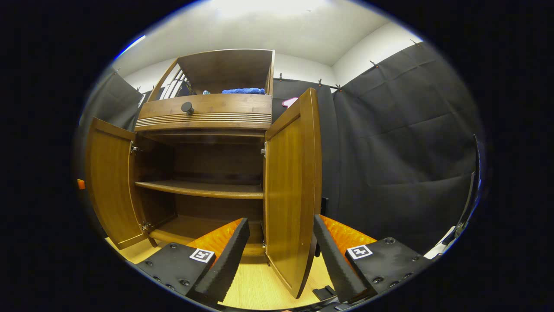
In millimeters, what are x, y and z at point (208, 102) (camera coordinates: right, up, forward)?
(-253, 234, 415)

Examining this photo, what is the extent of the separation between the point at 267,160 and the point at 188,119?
12.74 inches

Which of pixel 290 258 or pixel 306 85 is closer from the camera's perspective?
pixel 290 258

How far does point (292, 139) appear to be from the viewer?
245mm

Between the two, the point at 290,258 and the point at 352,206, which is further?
the point at 352,206

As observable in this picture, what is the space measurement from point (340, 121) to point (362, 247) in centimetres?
127.0

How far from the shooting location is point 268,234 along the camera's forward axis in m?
0.394

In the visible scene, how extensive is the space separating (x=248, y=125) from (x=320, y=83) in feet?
4.099

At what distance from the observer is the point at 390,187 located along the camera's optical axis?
608mm

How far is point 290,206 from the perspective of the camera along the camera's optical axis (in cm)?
23.5

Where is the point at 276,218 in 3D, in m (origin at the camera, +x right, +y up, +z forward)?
(-0.005, -0.169, 0.319)

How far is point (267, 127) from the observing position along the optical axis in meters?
0.435

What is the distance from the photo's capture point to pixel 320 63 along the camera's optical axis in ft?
7.094

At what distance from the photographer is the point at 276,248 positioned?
1.003 ft

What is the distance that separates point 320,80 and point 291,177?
1.484 m

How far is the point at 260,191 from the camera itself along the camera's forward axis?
49.4cm

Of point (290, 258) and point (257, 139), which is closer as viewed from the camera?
point (290, 258)

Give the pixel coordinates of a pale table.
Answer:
(255, 286)
